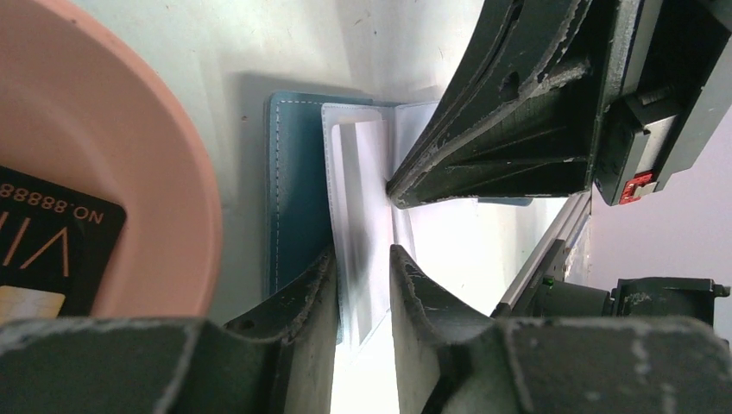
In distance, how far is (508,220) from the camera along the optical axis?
12.66 inches

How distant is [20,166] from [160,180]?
0.03 m

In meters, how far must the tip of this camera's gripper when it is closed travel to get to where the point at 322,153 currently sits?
0.04

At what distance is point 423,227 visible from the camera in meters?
0.21

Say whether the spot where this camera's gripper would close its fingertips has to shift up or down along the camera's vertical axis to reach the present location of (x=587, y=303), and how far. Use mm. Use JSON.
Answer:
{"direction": "down", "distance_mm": 73}

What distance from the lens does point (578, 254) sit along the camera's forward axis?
55.9cm

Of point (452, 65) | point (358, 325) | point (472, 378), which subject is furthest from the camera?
point (452, 65)

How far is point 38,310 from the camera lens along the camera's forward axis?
0.252ft

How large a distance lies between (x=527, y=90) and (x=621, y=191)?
5.8 cm

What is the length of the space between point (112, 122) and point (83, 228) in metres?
0.03

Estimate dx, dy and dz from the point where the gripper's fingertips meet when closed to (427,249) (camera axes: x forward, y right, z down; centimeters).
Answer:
(6.9, 3.7, 0.7)

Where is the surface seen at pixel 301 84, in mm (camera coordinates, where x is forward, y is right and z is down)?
(136, -24, -45)

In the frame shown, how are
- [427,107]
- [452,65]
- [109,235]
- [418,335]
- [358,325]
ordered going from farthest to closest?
[452,65], [427,107], [358,325], [109,235], [418,335]

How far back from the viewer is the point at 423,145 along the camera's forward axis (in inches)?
5.79

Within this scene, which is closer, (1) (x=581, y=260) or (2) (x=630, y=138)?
(2) (x=630, y=138)

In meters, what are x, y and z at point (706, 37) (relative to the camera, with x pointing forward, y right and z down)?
(0.092, 0.084, -0.043)

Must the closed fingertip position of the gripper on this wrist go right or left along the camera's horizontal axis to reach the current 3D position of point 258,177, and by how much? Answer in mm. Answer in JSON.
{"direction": "left", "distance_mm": 36}

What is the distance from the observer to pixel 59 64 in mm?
63

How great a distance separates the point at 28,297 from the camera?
0.07m

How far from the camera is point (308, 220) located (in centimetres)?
13.8

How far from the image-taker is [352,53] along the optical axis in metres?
0.15

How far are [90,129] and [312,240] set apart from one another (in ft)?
0.26

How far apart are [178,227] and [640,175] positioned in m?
0.14

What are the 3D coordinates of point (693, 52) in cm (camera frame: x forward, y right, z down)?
(9.8, 8.6, -4.1)

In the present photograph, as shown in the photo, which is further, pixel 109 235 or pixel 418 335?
pixel 109 235

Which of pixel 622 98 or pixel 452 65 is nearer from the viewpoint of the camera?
pixel 622 98

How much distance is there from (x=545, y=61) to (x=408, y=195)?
0.08 metres
